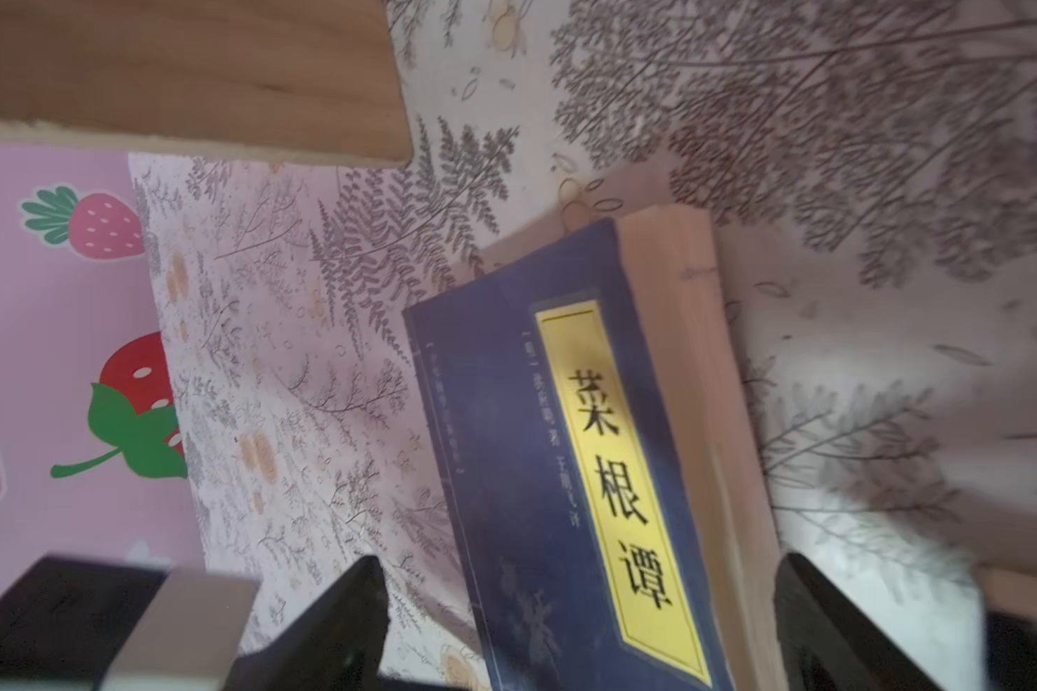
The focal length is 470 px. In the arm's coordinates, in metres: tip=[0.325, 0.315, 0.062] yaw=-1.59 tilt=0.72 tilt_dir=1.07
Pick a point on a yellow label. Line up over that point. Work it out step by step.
Yellow label: at (657, 625)
Spot straight below the gripper: (644, 531)
Offset right in the picture ≈ 0.003 m
Offset up in the picture ≈ -0.023 m
Picture right, in the arm's axes = (cos(yaw), sin(yaw)) = (cos(-1.59), sin(-1.59)) = (-0.019, -1.000)
Picture up, in the arm's axes = (-sin(yaw), cos(yaw)) = (1.000, -0.019)
Move = offset right × picture right + offset up × picture up = 0.003 × (-0.019, -1.000) + (-0.023) × (1.000, -0.019) = (-0.023, -0.003) m
Goal = tip + move = (0.325, 0.315) + (-0.023, -0.003) = (0.302, 0.312) m
Length of the move = √((-0.023)² + (-0.003)²) = 0.023 m
Lined up to begin with (within 0.02 m)? 0.023 ≥ 0.02, so no
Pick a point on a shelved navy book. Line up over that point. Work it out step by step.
Shelved navy book: at (591, 590)
Spot straight below the gripper: (644, 531)
Offset right in the picture ≈ -0.018 m
Offset up in the picture ≈ -0.023 m
Picture right, in the arm's axes = (cos(yaw), sin(yaw)) = (cos(-1.59), sin(-1.59)) = (-0.019, -1.000)
Picture up, in the arm's axes = (-sin(yaw), cos(yaw)) = (1.000, -0.019)
Move = offset right × picture right + offset up × picture up = -0.018 × (-0.019, -1.000) + (-0.023) × (1.000, -0.019) = (-0.023, 0.018) m
Goal = tip + move = (0.325, 0.315) + (-0.023, 0.018) = (0.302, 0.333) m
Length of the move = √((-0.023)² + 0.018²) = 0.029 m
Lined up to begin with (within 0.02 m)? 0.029 ≥ 0.02, so no
